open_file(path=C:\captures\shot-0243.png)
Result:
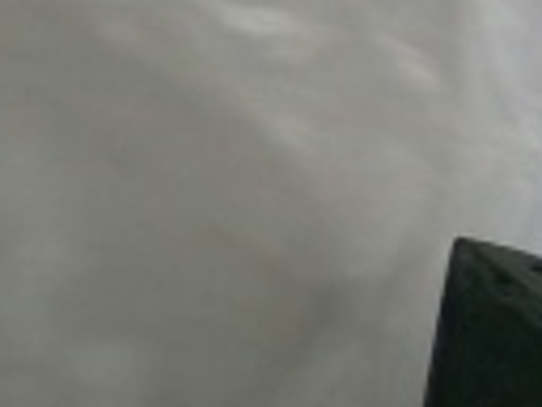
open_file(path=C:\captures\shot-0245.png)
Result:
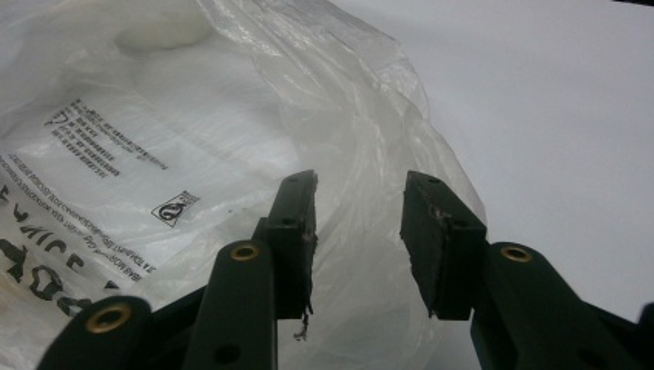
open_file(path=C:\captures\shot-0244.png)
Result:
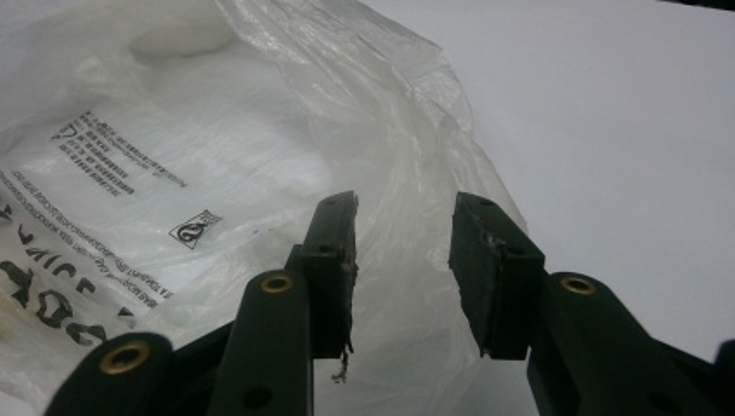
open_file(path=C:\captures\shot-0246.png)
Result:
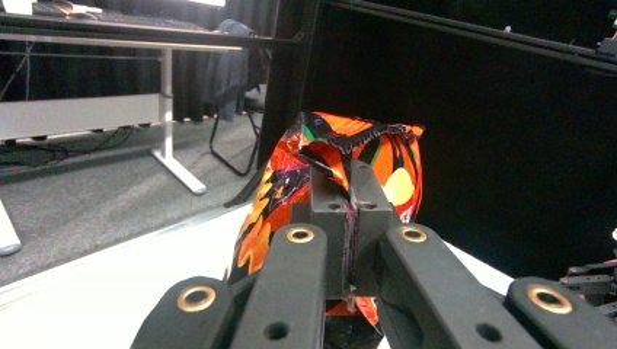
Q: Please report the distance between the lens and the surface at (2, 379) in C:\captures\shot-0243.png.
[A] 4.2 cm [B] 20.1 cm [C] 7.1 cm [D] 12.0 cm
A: [D]
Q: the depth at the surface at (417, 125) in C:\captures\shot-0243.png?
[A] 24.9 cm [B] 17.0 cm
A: [B]
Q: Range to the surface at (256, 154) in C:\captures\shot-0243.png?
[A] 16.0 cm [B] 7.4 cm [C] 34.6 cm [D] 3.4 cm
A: [A]
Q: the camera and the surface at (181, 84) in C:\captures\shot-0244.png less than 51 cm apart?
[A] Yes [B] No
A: [A]
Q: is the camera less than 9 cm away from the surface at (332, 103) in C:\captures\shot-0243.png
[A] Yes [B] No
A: [B]
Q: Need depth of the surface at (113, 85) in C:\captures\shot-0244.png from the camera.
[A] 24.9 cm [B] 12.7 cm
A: [A]
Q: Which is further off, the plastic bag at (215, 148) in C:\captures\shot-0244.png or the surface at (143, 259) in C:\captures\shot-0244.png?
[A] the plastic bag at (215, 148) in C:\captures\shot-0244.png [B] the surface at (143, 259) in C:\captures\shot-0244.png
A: [A]
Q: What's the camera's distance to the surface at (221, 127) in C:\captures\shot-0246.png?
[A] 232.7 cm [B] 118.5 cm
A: [A]
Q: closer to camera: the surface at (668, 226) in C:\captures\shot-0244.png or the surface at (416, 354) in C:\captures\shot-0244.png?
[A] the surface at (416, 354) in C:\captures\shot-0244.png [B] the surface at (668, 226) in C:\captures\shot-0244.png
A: [A]
